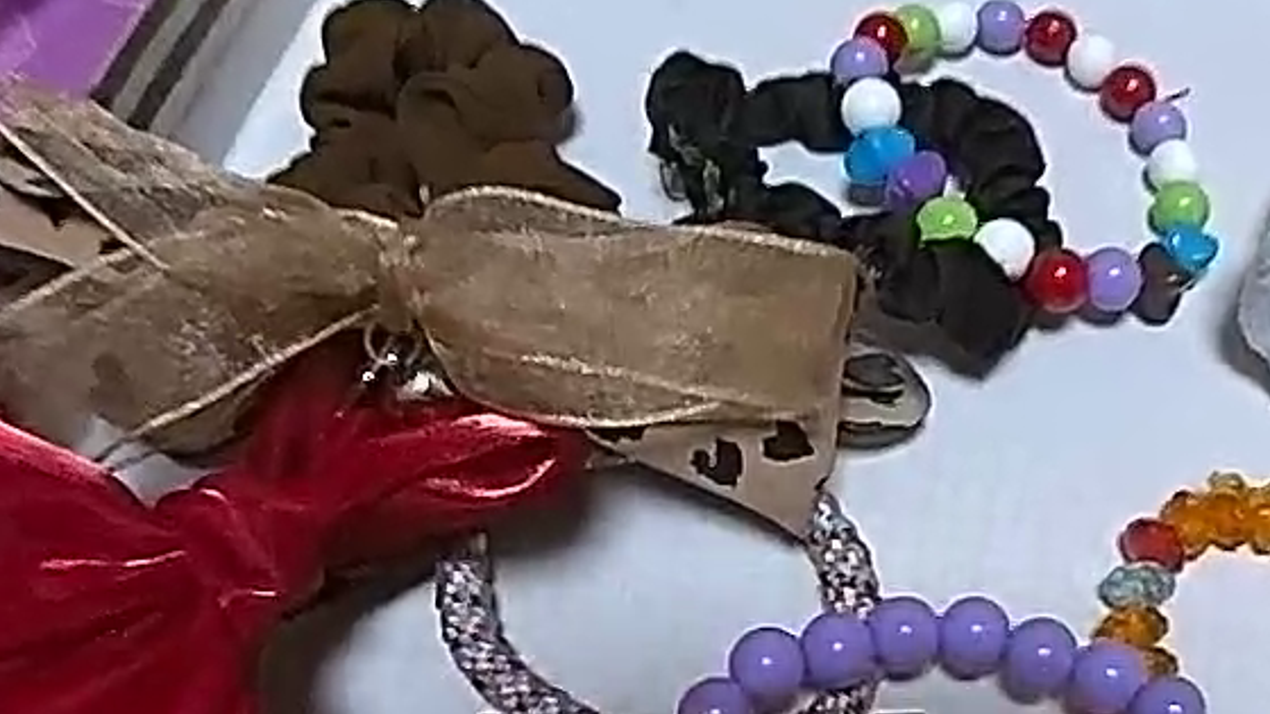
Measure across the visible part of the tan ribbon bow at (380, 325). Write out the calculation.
Physical size ≈ 9.7 cm
Opposite edges: (85, 266), (832, 416)
Size in pixels = √((832 - 85)² + (416 - 266)²) = 762 px
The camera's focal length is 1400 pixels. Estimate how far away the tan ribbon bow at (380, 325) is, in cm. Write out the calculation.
Distance = focal length · physical size / size in pixels = 1400 · 9.7 / 762 = 17.8 cm
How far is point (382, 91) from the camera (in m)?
0.213
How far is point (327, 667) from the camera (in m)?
0.186
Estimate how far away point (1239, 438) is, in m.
0.200
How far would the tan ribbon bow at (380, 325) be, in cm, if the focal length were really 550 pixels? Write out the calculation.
Distance = focal length · physical size / size in pixels = 550 · 9.7 / 762 = 7.0 cm
